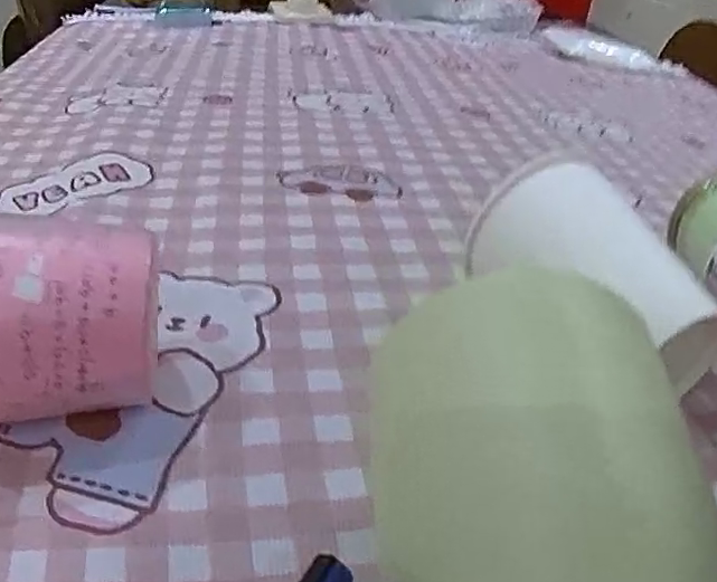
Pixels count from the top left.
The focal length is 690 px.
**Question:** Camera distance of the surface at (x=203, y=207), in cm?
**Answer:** 34.4cm

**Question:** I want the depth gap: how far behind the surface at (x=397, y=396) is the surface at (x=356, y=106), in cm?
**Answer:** 35.8cm

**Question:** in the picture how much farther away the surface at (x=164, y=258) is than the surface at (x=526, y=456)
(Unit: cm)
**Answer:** 18.4cm

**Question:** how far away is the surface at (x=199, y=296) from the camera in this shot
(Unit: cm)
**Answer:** 27.7cm

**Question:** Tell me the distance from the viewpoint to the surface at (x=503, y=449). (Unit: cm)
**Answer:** 11.9cm

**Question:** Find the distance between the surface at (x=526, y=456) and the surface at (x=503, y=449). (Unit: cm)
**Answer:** 0.5cm

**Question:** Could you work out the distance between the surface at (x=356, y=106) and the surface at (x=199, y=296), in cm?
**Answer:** 27.2cm

